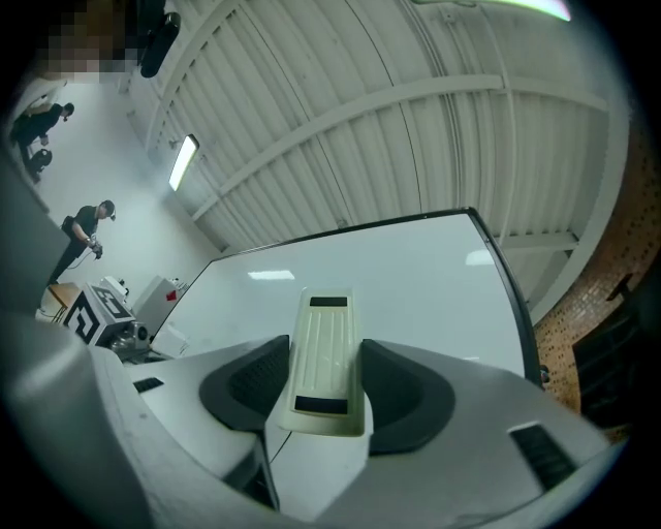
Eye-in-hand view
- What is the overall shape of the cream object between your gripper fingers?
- a long rectangle
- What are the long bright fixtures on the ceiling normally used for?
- lighting the room
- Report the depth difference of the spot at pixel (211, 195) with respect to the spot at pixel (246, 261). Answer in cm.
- 122 centimetres
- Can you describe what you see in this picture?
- A cream ridged object with dark strips sits between black gripper fingers in front of a large white board with a dark edge, with people in dark clothes in the background under a white ribbed ceiling.
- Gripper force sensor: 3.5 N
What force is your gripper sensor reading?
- 3.5 N
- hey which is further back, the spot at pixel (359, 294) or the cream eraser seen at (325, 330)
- the spot at pixel (359, 294)
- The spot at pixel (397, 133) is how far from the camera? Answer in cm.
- 84 centimetres
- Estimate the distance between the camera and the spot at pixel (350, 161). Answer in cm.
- 108 centimetres
